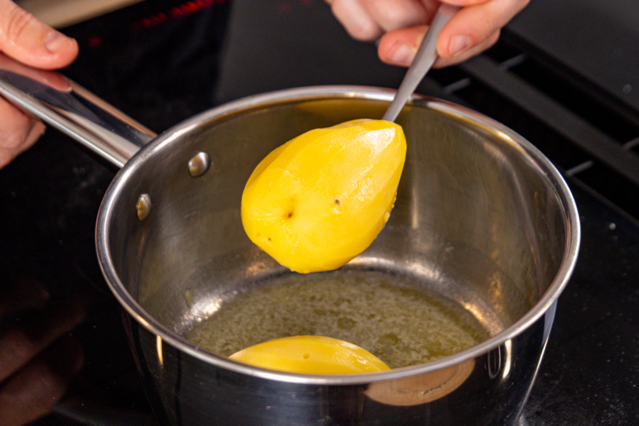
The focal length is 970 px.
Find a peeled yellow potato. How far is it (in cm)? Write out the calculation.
Location: (325, 194)
Opposite edges: (259, 246), (402, 131)
Apparent span = sqrt((402 - 259)^2 + (246 - 131)^2) = 184 px
Actual span ≈ 6.8 cm
Depth = focal length * actual span / apparent span = 970 * 6.8 / 184 = 35.8 cm
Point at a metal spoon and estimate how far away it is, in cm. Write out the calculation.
Location: (420, 61)
Opposite edges: (389, 121), (450, 5)
Apparent span = sqrt((450 - 389)^2 + (121 - 5)^2) = 131 px
Actual span ≈ 5.5 cm
Depth = focal length * actual span / apparent span = 970 * 5.5 / 131 = 40.7 cm
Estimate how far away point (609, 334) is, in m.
0.39
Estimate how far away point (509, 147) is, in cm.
38.4
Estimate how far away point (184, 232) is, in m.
0.42
